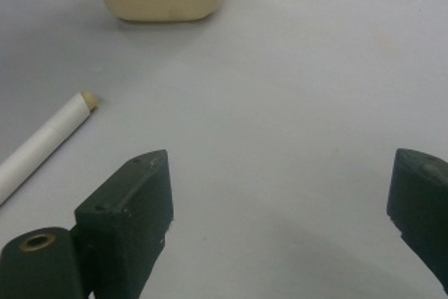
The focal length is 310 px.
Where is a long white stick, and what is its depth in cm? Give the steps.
Position in the image: (0, 184)
Edges: (10, 155), (29, 174)
Span in pixels = sqrt((29 - 10)^2 + (174 - 155)^2) = 27 px
Real span ≈ 1.3 cm
Depth = focal length * real span / span in pixels = 310 * 1.3 / 27 = 14.9 cm
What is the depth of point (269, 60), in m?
0.202
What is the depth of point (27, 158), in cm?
15.5
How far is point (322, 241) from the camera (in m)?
0.142
